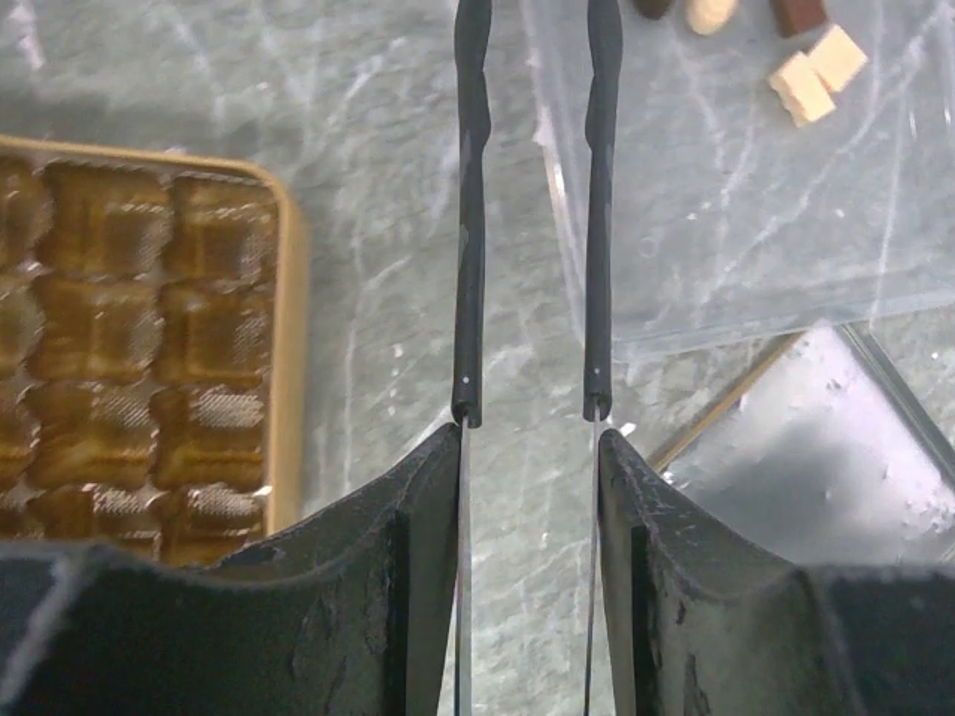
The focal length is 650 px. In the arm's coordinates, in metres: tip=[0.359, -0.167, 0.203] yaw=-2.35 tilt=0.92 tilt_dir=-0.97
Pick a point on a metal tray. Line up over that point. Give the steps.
Metal tray: pixel (816, 461)
Spot straight below the gripper: (459, 397)
Error right in the picture ≈ 0.208 m
Error up in the picture ≈ -0.037 m
Picture right, in the arm's axes = (cos(yaw), sin(yaw)) = (cos(-2.35), sin(-2.35)) = (-0.703, -0.711)
Picture up, in the arm's axes = (-sin(yaw), cos(yaw)) = (0.711, -0.703)
Move = error right × picture right + error up × picture up = 0.208 × (-0.703, -0.711) + (-0.037) × (0.711, -0.703) = (-0.173, -0.122) m
Target = tip + move = (0.359, -0.167) + (-0.173, -0.122) = (0.186, -0.289) m
Distance to move = √((-0.173)² + (-0.122)²) = 0.212 m
Lined up to begin with (within 0.02 m)? 0.212 ≥ 0.02, so no
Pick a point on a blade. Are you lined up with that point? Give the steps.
Blade: pixel (588, 660)
Spot straight below the gripper: (459, 397)
Error right in the picture ≈ 0.072 m
Error up in the picture ≈ -0.145 m
Picture right, in the arm's axes = (cos(yaw), sin(yaw)) = (cos(-2.35), sin(-2.35)) = (-0.703, -0.711)
Picture up, in the arm's axes = (-sin(yaw), cos(yaw)) = (0.711, -0.703)
Move = error right × picture right + error up × picture up = 0.072 × (-0.703, -0.711) + (-0.145) × (0.711, -0.703) = (-0.154, 0.051) m
Target = tip + move = (0.359, -0.167) + (-0.154, 0.051) = (0.205, -0.116) m
Distance to move = √((-0.154)² + 0.051²) = 0.162 m
Lined up (within 0.02 m)? 0.162 ≥ 0.02, so no
